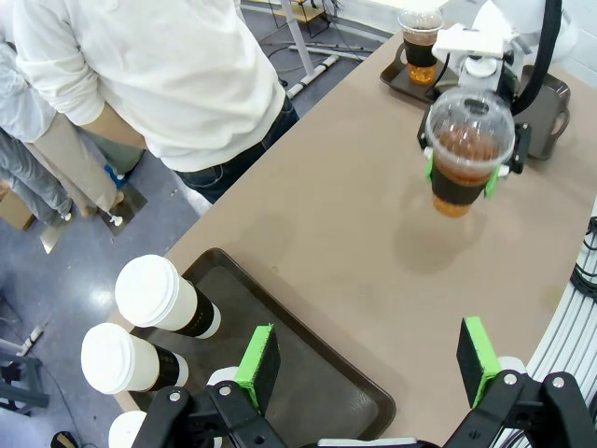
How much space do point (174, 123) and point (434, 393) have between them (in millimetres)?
647

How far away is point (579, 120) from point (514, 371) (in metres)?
0.758

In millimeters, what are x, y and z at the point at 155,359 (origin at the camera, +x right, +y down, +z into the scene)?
(-189, 173, 398)

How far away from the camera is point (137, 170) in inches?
80.99

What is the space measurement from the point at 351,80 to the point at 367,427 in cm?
67.0

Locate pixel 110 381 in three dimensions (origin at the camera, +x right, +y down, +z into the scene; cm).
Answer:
(-22.1, 17.9, 32.8)

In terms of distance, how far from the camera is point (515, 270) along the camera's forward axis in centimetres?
44.5

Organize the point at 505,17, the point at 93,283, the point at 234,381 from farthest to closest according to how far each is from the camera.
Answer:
the point at 93,283, the point at 505,17, the point at 234,381

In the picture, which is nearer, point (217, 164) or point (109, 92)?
point (109, 92)

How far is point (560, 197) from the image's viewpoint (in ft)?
1.548

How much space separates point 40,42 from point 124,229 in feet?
5.422

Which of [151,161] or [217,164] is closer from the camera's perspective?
[217,164]

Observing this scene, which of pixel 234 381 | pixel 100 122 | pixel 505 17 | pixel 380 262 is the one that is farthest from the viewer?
pixel 100 122

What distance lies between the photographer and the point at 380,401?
40.4cm

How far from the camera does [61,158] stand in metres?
1.440

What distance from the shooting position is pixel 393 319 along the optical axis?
0.461 meters

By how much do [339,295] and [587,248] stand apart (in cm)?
54.6

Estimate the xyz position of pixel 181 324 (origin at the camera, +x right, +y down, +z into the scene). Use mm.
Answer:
(-152, 124, 411)

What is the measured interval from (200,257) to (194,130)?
0.895 feet

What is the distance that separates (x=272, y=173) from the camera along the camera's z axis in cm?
62.6

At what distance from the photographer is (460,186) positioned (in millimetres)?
318

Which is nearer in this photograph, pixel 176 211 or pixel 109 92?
pixel 109 92

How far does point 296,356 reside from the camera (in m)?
0.465
